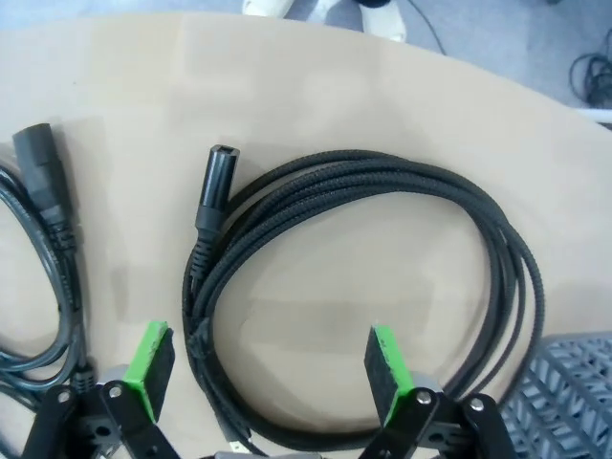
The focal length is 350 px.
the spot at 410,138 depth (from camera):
13.6 cm
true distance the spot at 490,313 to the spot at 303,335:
9.7 cm
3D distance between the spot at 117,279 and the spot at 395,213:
13.1 cm
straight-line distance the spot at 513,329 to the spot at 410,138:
12.4 cm
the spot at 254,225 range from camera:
13.6 cm
